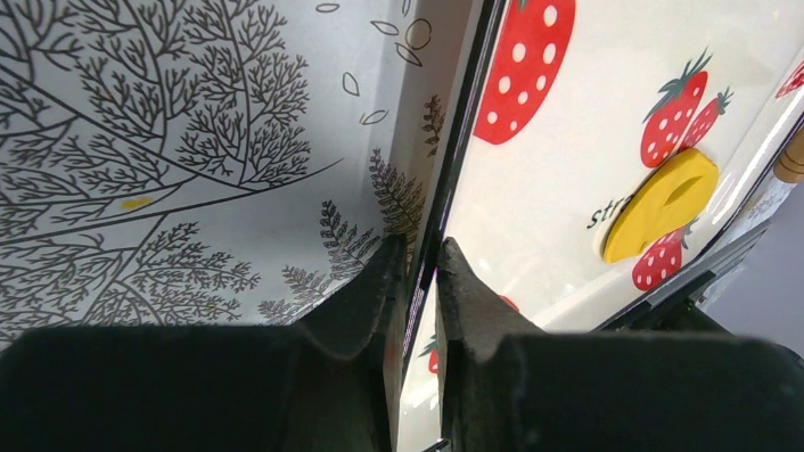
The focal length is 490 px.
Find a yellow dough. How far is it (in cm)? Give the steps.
Location: (672, 196)
Edges: (607, 262), (709, 160)
Span in pixels = sqrt((709 - 607)**2 + (262 - 160)**2) = 144 px
Actual span ~ 8.8 cm
Depth = focal length * actual span / span in pixels = 490 * 8.8 / 144 = 29.9 cm
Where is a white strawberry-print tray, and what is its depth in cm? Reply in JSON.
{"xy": [675, 19], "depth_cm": 17.5}
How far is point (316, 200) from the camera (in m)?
0.12
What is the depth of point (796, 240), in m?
0.69
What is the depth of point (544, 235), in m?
0.21
